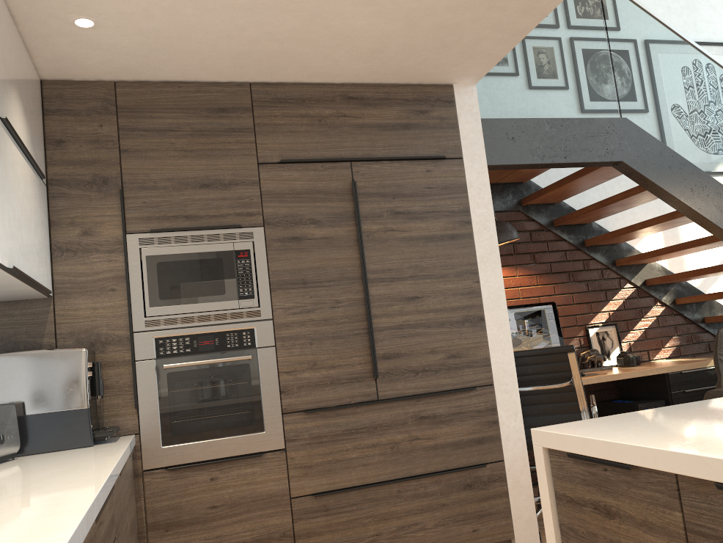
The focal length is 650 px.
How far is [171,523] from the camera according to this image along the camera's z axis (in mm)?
2695

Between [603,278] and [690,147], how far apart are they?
4.40ft

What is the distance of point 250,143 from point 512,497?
6.89 feet

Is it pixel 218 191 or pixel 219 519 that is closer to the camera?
pixel 219 519

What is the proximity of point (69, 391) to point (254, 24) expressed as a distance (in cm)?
157

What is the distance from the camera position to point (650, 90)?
3982 millimetres

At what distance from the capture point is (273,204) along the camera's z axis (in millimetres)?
3017

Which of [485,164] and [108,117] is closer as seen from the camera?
[108,117]

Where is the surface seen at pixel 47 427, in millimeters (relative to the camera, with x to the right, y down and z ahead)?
(-1144, 567, 2371)

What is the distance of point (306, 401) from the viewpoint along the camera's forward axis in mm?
2924

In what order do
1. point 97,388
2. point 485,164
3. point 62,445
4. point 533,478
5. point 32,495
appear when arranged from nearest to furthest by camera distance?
point 32,495 < point 62,445 < point 97,388 < point 485,164 < point 533,478

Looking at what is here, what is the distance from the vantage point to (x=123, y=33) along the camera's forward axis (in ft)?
8.26

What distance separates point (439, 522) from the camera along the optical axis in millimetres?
3010

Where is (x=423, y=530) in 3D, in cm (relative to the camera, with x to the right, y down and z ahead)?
(28, 119, 298)

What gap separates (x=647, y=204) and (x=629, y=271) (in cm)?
61

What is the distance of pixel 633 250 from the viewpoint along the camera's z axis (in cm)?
516

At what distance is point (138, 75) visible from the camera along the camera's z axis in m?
2.89

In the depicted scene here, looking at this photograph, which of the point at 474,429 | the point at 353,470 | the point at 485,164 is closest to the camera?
the point at 353,470

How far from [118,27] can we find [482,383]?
222cm

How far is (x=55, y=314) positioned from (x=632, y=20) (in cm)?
367

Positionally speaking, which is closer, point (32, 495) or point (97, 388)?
point (32, 495)

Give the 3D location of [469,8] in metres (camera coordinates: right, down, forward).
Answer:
(0.44, -1.06, 2.63)

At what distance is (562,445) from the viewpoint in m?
1.47
